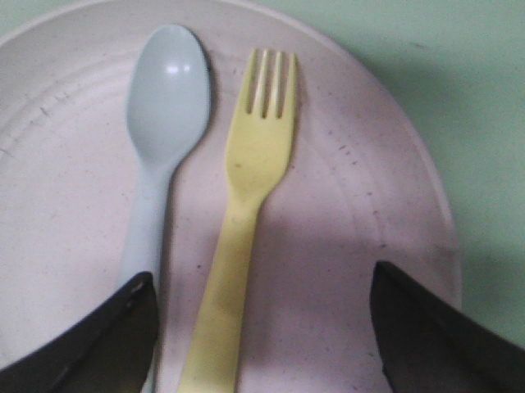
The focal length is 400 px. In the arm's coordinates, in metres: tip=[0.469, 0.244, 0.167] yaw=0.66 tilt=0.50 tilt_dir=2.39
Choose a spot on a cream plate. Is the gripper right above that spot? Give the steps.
Cream plate: at (358, 201)
Spot straight below the gripper: (278, 283)
Offset right in the image ≈ 0.032 m
Offset up in the image ≈ 0.031 m
Image right, in the arm's axes = (cos(yaw), sin(yaw)) = (cos(0.66), sin(0.66)) = (0.790, 0.613)
Image up, in the arm's axes = (-sin(yaw), cos(yaw)) = (-0.613, 0.790)
Move = offset right × image right + offset up × image up = 0.032 × (0.790, 0.613) + 0.031 × (-0.613, 0.790) = (0.006, 0.044) m
New position = tip + move = (0.469, 0.244) + (0.006, 0.044) = (0.475, 0.288) m
Distance to move = √(0.006² + 0.044²) = 0.044 m
Lined up (within 0.02 m)? 0.044 ≥ 0.02, so no
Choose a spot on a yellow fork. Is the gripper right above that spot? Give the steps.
Yellow fork: at (261, 128)
Spot straight below the gripper: (278, 283)
Offset right in the image ≈ -0.005 m
Offset up in the image ≈ 0.060 m
Image right, in the arm's axes = (cos(yaw), sin(yaw)) = (cos(0.66), sin(0.66)) = (0.790, 0.613)
Image up, in the arm's axes = (-sin(yaw), cos(yaw)) = (-0.613, 0.790)
Move = offset right × image right + offset up × image up = -0.005 × (0.790, 0.613) + 0.060 × (-0.613, 0.790) = (-0.041, 0.044) m
New position = tip + move = (0.469, 0.244) + (-0.041, 0.044) = (0.428, 0.288) m
Distance to move = √((-0.041)² + 0.044²) = 0.060 m
Lined up (within 0.02 m)? 0.060 ≥ 0.02, so no
